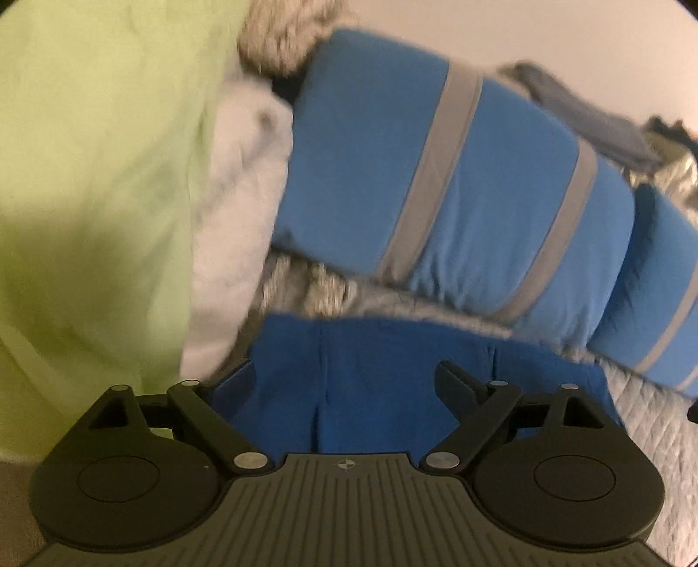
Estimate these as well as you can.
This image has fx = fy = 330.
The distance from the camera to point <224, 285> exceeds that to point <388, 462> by 21.6 cm.
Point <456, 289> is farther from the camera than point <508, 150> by 7.5 cm.
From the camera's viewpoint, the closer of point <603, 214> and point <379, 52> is point <379, 52>.
